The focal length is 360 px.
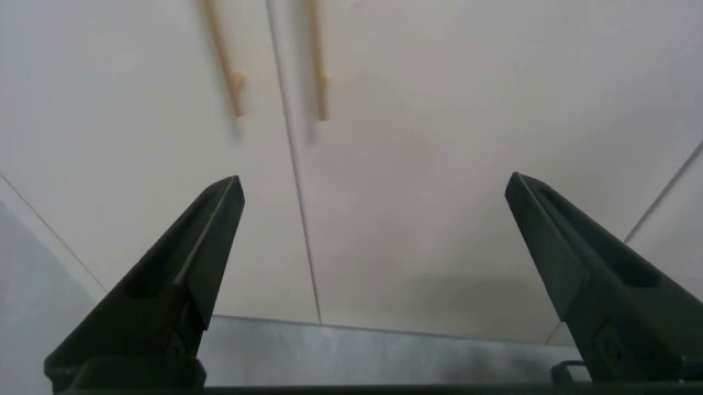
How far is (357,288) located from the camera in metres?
0.578

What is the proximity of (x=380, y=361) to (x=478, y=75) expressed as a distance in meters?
0.606

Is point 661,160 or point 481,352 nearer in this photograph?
point 661,160

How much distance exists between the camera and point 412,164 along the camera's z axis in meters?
0.392

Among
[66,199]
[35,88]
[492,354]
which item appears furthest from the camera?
[492,354]

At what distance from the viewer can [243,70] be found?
0.330 meters

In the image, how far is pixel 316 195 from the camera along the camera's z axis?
43.8 cm

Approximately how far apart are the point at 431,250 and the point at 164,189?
1.184 ft

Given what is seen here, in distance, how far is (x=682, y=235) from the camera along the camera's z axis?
0.440m

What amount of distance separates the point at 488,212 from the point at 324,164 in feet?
0.678

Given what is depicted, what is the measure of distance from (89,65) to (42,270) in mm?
427

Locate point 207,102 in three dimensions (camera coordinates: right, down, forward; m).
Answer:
(-0.145, -0.100, 0.358)

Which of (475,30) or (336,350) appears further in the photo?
(336,350)

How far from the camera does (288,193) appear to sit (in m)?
0.439

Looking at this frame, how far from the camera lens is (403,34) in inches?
11.67

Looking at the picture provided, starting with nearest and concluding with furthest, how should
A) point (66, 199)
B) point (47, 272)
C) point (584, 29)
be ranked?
point (584, 29) < point (66, 199) < point (47, 272)

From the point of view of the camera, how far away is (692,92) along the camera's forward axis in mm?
311

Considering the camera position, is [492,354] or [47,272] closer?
[47,272]

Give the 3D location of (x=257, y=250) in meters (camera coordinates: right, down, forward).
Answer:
(-0.139, 0.073, 0.527)

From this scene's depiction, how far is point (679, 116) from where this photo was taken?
32.7 cm

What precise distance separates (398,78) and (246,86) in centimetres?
14.4

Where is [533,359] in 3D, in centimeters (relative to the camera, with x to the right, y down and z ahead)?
(37.3, 32.5, 72.3)

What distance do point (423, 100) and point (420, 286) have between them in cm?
32.6
